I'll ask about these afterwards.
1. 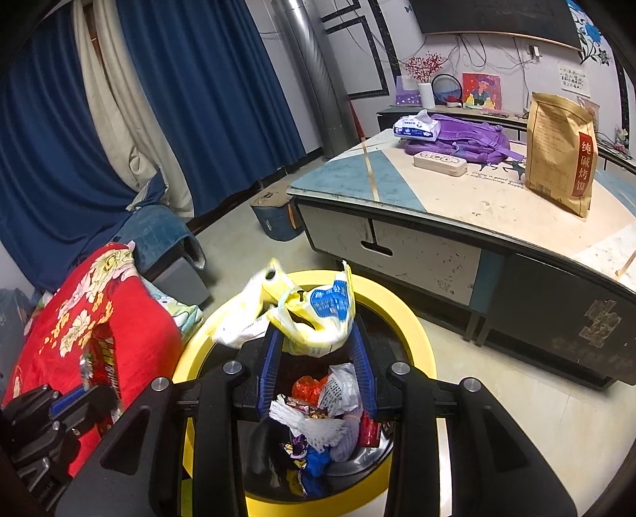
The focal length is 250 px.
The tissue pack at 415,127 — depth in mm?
675
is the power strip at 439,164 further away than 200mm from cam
Yes
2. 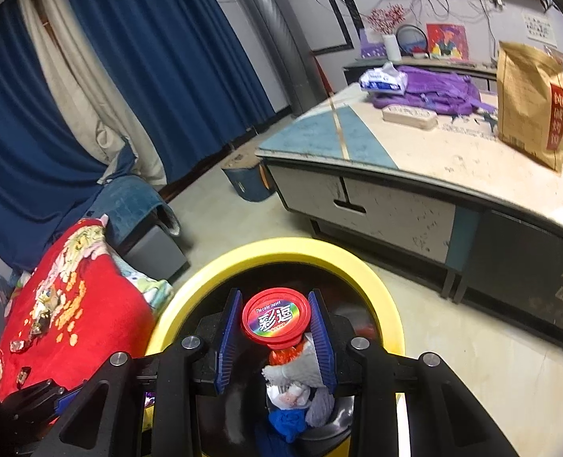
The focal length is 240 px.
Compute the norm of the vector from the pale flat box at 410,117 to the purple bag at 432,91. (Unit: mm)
194
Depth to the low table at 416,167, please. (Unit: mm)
418
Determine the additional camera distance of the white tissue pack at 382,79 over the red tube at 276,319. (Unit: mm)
521
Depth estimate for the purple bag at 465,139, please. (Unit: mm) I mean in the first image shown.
598
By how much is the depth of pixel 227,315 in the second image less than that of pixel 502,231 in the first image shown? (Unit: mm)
256
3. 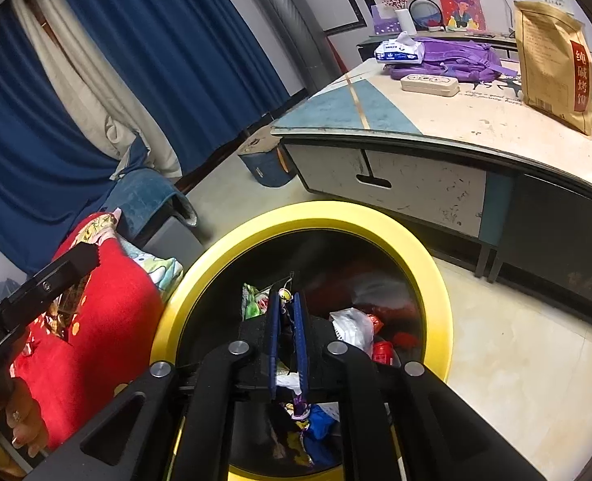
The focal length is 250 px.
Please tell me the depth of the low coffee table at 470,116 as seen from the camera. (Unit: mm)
361
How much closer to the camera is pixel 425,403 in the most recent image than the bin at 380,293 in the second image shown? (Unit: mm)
137
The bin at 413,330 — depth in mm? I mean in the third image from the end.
194
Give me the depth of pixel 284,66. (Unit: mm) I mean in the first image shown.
1717
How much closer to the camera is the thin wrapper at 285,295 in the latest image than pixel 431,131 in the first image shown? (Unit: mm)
526
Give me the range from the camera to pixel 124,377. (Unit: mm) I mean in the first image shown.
171
